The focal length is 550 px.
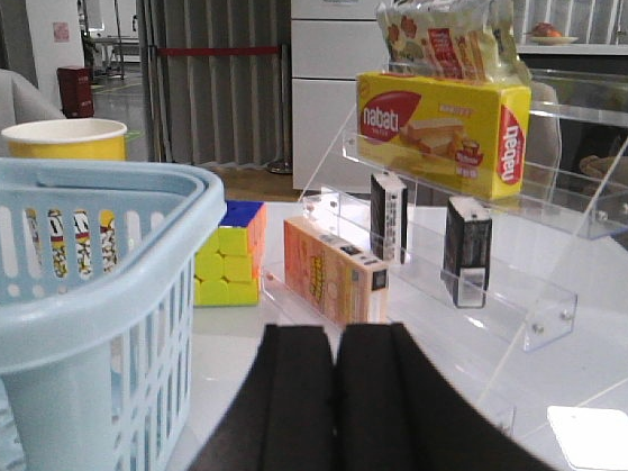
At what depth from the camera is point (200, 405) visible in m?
0.448

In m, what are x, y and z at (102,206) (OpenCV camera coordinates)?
(-0.152, -0.021, 0.402)

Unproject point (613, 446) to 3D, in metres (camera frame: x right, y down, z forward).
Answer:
(0.215, 0.151, 0.401)

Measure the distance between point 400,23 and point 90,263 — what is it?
0.366m

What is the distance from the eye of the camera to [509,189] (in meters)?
0.468

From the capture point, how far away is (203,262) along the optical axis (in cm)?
57.2

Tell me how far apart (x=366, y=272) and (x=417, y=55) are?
0.772 ft

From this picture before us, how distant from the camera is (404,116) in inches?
20.80

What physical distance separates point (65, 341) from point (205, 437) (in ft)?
0.767

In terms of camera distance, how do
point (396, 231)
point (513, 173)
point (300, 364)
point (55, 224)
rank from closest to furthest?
point (300, 364) < point (55, 224) < point (513, 173) < point (396, 231)

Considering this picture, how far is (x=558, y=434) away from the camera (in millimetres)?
413

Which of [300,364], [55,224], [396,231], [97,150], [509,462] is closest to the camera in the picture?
[509,462]

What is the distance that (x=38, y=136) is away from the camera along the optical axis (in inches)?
22.63

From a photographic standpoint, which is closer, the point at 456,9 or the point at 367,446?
the point at 367,446

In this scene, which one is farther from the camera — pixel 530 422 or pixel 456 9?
pixel 456 9

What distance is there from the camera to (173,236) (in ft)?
0.900

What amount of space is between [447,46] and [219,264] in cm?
30.9

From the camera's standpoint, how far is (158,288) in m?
0.248

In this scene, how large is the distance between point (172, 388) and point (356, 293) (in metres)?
0.186

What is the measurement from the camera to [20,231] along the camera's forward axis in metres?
0.413

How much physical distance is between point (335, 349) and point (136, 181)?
22.7 cm

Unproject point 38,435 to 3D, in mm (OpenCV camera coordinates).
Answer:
(-114, 82, 236)

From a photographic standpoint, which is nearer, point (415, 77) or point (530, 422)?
point (530, 422)
